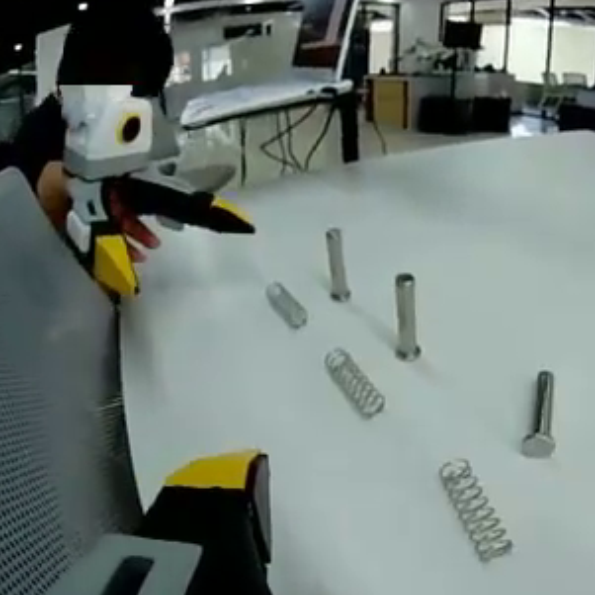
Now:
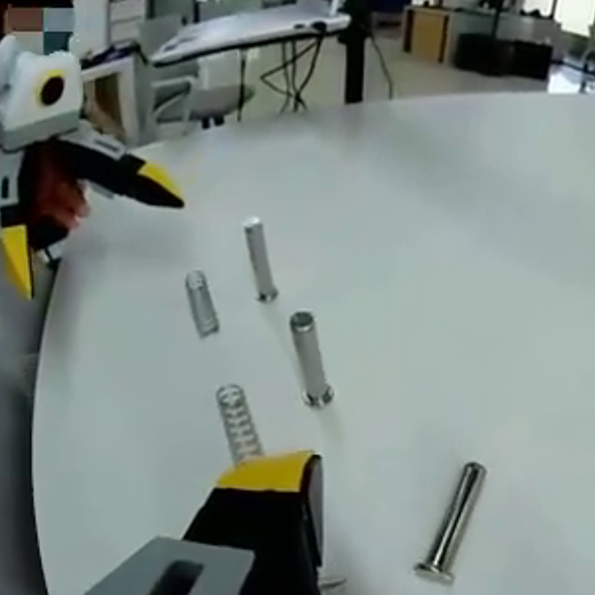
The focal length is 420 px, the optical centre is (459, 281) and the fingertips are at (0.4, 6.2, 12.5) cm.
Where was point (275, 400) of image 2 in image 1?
[373, 360]
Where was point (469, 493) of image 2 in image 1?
[546, 390]
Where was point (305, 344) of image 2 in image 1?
[405, 301]
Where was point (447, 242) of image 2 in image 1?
[473, 249]
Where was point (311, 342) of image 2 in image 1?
[410, 300]
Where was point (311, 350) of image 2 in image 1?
[409, 307]
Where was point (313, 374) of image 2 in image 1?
[409, 331]
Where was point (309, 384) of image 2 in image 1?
[403, 342]
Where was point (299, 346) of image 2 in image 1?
[400, 303]
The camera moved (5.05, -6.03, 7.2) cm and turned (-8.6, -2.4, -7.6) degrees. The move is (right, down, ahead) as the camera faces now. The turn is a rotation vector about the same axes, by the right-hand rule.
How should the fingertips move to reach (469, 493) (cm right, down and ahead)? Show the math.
In image 1: (546, 390)
Lens distortion: too large to triangulate
Depth ≈ 17.4 cm
Right of the camera ≈ 0.5 cm
Down from the camera ≈ 9.7 cm
Offset = (right, down, depth) - fingertips = (0.5, 9.7, 17.4) - (0.4, 6.2, 12.5) = (0.1, 3.5, 4.9) cm
Between the fingers? no
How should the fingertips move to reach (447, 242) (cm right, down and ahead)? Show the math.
In image 1: (473, 249)
Lens distortion: small
With the camera's turn undone = (473, 249) rotated by (8.6, 2.4, 7.6) degrees = (500, 188)
Parallax in y = 188 - 242 = -54 px
Pixels from centre = 188 - 281 = -93 px
Depth = (focal length × move down - pixels from centre × move ahead) / parallax = (420 × (-6.03) - (-93) × 7.2) / (-54) = (-2532.6 - (-669.6)) / (-54) = -1863 / (-54) = 34.5 cm
Right of the camera = (x - centre x) × depth / focal length = (447 - 459) × 34.5 / 420 = -1.0 cm
Down from the camera = (y - centre y) × depth / focal length = (242 - 281) × 34.5 / 420 = -3.2 cm
Offset = (right, down, depth) - fingertips = (-1.0, -3.2, 34.5) - (0.4, 6.2, 12.5) = (-1.4, -9.4, 22.0) cm
Between the fingers? no
